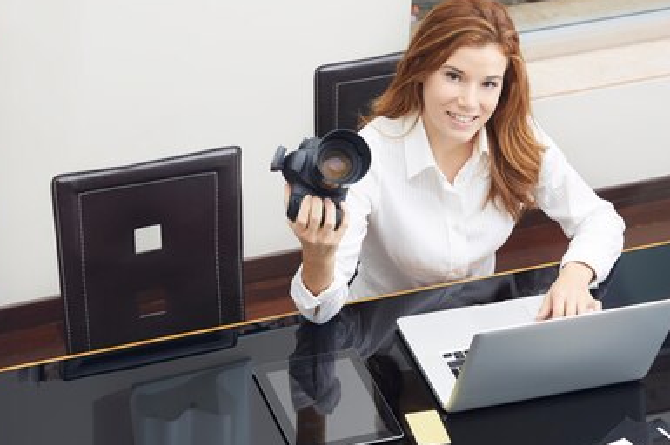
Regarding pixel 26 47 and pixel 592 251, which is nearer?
pixel 592 251

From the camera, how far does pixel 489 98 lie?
2749mm

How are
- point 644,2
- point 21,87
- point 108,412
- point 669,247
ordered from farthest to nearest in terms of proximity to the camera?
point 644,2, point 21,87, point 669,247, point 108,412

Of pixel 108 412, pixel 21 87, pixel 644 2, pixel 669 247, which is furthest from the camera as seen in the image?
pixel 644 2

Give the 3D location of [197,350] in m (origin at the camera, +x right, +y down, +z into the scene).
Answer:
(-0.24, 0.22, 2.68)

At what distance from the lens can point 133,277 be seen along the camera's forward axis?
9.28ft

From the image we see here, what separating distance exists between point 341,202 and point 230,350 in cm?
35

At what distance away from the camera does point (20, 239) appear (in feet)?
12.5

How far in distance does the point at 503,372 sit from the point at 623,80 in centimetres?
203

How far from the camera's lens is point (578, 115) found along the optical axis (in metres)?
4.31

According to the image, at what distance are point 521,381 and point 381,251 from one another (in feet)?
1.79

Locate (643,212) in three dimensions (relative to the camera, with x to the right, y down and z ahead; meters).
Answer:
(0.91, -0.03, 4.57)

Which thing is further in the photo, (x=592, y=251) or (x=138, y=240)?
(x=138, y=240)

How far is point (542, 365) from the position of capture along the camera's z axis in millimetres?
2520

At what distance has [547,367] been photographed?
2.53 m

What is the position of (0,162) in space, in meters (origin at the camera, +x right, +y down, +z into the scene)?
(-0.79, -0.14, 3.67)

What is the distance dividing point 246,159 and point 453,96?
1.29m

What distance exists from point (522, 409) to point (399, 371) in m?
0.22

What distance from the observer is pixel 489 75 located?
2.74m

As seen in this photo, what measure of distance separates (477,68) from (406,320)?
0.46 meters

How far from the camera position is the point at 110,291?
9.27ft

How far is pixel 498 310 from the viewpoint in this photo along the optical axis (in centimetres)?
278

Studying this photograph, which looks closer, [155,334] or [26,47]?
[155,334]
